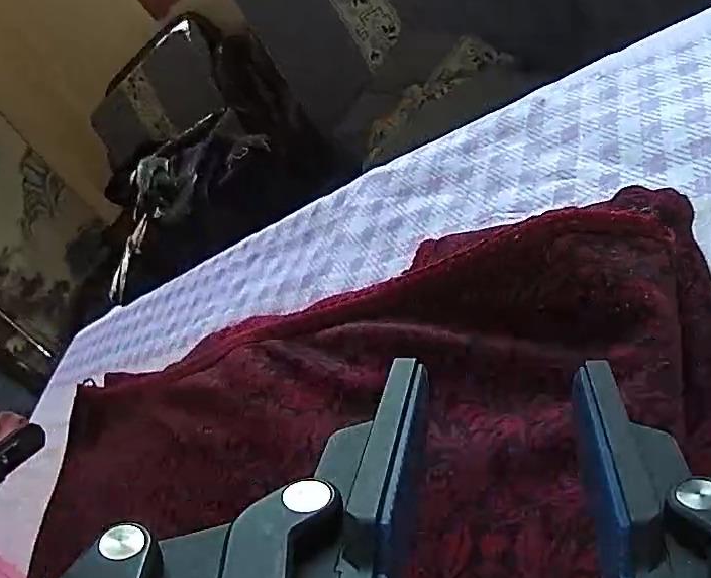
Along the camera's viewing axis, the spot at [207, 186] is 111.4cm out.
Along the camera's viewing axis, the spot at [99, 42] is 170.8cm out.
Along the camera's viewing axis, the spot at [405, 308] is 23.6cm out.
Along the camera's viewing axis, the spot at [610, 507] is 7.7cm out.
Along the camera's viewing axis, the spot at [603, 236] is 17.9cm out.
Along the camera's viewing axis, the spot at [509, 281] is 19.9cm out.
